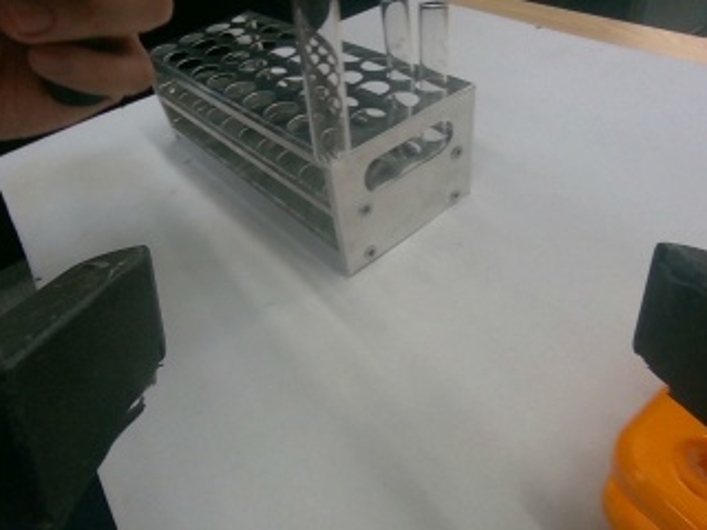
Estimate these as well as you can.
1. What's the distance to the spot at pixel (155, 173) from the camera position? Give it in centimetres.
38 cm
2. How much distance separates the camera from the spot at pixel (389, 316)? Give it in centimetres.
25 cm
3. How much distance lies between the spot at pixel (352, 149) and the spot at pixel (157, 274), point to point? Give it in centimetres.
15 cm
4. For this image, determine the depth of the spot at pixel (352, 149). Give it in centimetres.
23 cm
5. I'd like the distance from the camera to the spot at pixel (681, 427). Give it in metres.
0.14 m
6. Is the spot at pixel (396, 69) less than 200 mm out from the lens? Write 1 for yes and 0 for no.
0
